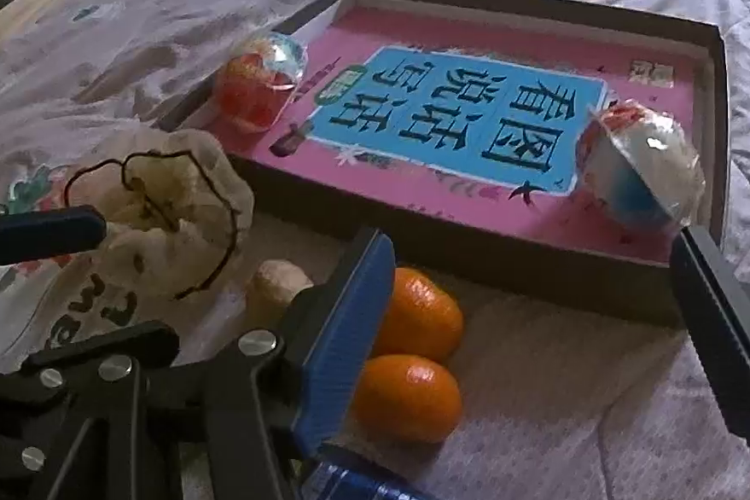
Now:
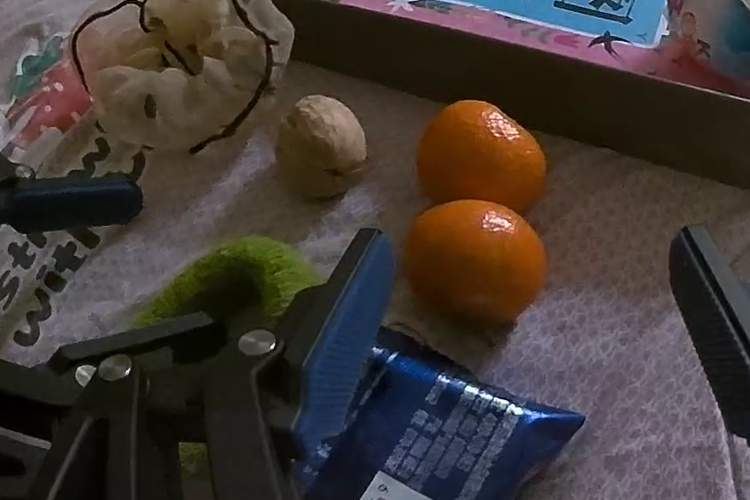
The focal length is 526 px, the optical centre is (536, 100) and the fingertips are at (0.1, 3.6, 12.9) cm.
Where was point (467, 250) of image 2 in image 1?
[398, 393]
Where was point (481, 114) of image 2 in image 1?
[405, 285]
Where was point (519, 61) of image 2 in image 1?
[439, 230]
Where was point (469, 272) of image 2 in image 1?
[401, 409]
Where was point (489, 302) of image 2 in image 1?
[418, 431]
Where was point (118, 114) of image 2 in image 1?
[111, 264]
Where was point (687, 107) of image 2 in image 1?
[584, 266]
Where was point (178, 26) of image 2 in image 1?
[155, 183]
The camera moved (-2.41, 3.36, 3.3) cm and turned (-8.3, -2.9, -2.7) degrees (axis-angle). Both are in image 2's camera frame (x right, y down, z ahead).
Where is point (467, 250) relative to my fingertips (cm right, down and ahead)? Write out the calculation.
In image 1: (398, 393)
Lens distortion: too large to triangulate
Depth ≈ 12.7 cm
Right of the camera = (x - centre x) * depth / focal length = (467 - 536) * 12.7 / 526 = -1.7 cm
Down from the camera = (y - centre y) * depth / focal length = (250 - 100) * 12.7 / 526 = 3.6 cm
From the fingertips = (right, down, depth) - fingertips = (-1.7, 3.6, 12.7) - (0.1, 3.6, 12.9) = (-1.8, 0.0, -0.2) cm
Is that point where the fingertips would close? yes
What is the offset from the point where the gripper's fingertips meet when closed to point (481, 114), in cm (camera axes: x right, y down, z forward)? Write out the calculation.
In image 1: (405, 285)
Lens distortion: too large to triangulate
Depth ≈ 15.6 cm
Right of the camera = (x - centre x) * depth / focal length = (481 - 536) * 15.6 / 526 = -1.6 cm
Down from the camera = (y - centre y) * depth / focal length = (114 - 100) * 15.6 / 526 = 0.4 cm
From the fingertips = (right, down, depth) - fingertips = (-1.6, 0.4, 15.6) - (0.1, 3.6, 12.9) = (-1.7, -3.2, 2.7) cm
Is that point where the fingertips would close? no
